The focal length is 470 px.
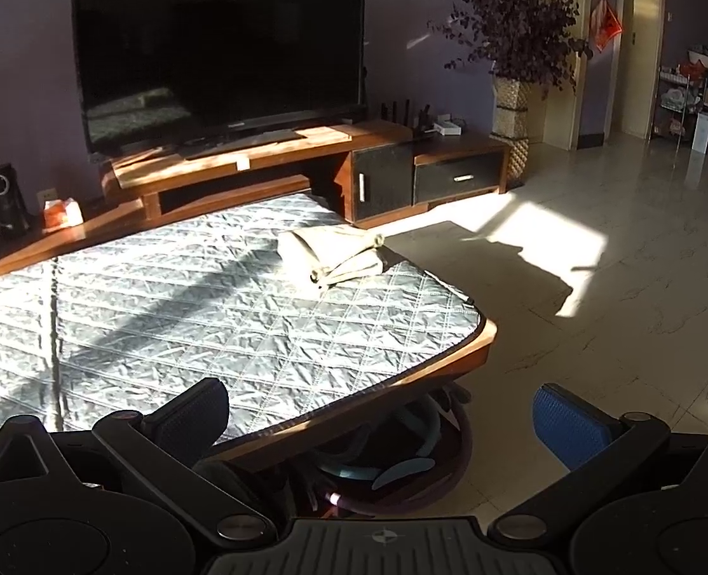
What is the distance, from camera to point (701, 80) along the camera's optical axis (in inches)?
128.64

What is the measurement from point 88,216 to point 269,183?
666 millimetres

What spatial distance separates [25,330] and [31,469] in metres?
0.82

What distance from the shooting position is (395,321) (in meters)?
0.72

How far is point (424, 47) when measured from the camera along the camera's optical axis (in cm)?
210.5

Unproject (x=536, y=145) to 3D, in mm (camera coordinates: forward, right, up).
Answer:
(3072, 1275, 1005)

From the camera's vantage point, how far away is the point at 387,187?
1.89 metres

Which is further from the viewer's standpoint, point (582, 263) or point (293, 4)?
point (582, 263)

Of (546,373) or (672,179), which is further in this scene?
(672,179)

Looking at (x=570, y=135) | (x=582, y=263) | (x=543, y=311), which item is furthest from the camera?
(x=570, y=135)

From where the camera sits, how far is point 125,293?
79.7cm

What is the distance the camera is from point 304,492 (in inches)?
29.34

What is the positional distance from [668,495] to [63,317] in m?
0.88

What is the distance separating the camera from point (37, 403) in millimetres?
552

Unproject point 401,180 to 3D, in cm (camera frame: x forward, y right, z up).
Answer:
(190.9, 19.2, 44.0)

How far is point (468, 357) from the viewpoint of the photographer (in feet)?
2.25

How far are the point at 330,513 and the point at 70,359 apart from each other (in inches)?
19.41

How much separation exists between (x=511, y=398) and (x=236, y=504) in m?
1.16

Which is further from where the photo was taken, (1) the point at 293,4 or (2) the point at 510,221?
(2) the point at 510,221

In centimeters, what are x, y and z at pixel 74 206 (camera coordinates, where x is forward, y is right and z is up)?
(138.3, -94.5, 26.6)

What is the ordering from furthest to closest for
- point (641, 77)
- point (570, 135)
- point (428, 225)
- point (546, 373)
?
1. point (641, 77)
2. point (570, 135)
3. point (428, 225)
4. point (546, 373)

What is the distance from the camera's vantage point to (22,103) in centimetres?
129.8

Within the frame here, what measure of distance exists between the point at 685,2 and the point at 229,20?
14.307ft
